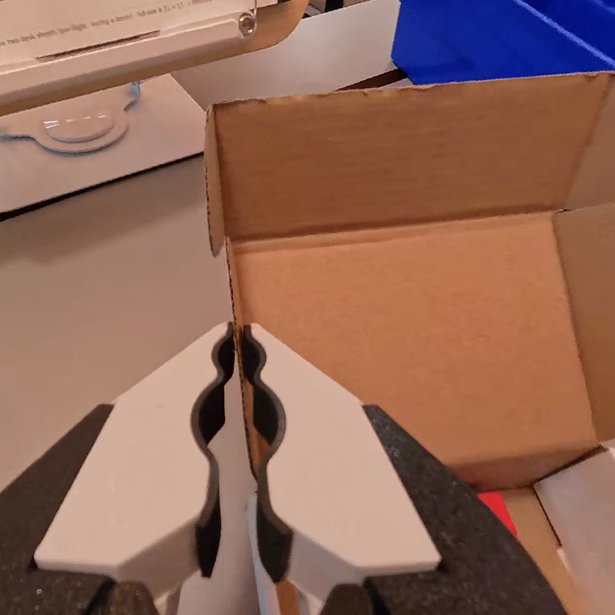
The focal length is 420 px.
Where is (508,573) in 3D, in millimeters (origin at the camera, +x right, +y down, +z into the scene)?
(30, 41, 63)

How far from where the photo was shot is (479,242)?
194 millimetres

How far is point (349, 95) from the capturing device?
16.0 centimetres

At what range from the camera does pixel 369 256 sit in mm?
185

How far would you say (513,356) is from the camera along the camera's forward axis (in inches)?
7.26

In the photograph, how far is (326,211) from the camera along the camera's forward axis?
0.591ft

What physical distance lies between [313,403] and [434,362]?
9.5cm

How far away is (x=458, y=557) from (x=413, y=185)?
14.6 cm

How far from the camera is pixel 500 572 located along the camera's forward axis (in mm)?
63

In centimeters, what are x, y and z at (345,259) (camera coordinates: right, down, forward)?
(1.3, -1.8, 18.3)

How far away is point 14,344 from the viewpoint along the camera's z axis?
24.0cm

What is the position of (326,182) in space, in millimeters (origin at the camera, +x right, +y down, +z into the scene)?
(5, -46, 174)

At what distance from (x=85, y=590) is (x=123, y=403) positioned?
4.4 centimetres

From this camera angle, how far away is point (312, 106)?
15.9cm

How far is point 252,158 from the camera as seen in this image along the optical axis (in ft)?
0.533
